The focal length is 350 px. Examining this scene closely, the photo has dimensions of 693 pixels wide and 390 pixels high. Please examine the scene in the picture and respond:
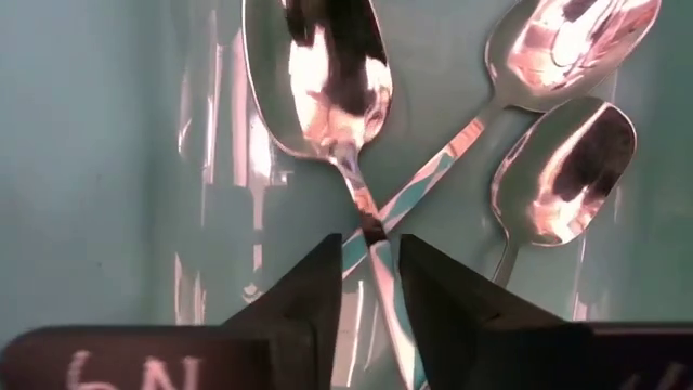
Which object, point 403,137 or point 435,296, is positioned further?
point 403,137

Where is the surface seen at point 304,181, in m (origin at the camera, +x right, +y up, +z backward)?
(-0.013, 0.003, -0.114)

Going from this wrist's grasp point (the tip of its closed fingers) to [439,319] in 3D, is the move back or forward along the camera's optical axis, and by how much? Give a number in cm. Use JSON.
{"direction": "back", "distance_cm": 3.4}

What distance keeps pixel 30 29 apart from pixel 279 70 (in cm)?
7.1

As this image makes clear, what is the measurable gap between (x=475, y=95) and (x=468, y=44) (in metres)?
0.017

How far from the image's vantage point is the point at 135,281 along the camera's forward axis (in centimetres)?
11.1

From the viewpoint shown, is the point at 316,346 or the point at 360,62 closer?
the point at 316,346

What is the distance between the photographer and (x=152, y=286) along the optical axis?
111 mm

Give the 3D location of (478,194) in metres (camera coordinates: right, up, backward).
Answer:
(0.047, -0.001, -0.124)

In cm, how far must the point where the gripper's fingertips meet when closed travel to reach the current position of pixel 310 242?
2.3

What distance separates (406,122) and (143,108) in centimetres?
8.1

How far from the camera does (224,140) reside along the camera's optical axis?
0.358ft

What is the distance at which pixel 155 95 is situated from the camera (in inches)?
4.10

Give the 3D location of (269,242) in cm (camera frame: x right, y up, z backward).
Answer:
(-2.5, -1.6, -11.5)

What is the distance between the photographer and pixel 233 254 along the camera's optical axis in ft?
0.373

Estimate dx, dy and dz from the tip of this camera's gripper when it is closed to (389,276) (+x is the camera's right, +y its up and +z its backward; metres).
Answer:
(0.004, -0.010, -0.009)

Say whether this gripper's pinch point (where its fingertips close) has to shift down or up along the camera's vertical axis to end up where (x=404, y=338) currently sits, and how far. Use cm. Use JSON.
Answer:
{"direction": "down", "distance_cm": 3.3}

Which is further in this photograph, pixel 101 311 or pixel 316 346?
pixel 101 311

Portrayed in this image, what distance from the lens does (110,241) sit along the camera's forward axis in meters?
0.109

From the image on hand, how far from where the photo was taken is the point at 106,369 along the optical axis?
3.6cm

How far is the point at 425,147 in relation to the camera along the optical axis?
11.9cm

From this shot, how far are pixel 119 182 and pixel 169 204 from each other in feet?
0.051

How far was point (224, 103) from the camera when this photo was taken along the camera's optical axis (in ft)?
0.355

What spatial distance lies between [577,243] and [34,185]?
0.184 m

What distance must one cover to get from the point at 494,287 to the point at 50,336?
0.070 meters
